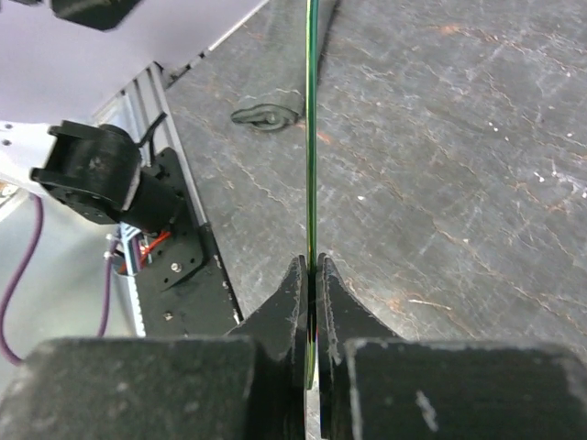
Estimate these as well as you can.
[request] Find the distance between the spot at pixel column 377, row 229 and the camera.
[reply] About 354 mm
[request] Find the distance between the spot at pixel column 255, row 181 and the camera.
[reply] About 454 mm
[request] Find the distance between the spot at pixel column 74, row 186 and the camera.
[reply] About 368 mm
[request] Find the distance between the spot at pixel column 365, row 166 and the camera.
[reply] About 386 mm
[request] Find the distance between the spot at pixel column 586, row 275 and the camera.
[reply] About 260 mm
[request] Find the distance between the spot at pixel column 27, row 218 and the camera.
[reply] About 684 mm
